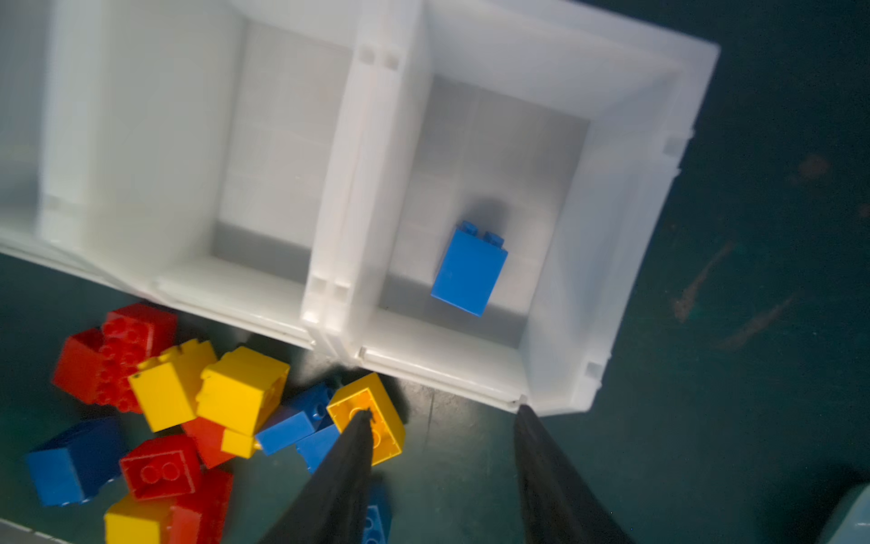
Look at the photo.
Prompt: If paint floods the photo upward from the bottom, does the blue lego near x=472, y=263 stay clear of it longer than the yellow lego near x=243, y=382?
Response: yes

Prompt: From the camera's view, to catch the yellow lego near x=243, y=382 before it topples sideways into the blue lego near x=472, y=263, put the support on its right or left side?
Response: right

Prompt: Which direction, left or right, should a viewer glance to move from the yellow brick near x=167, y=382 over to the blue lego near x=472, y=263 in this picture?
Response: right

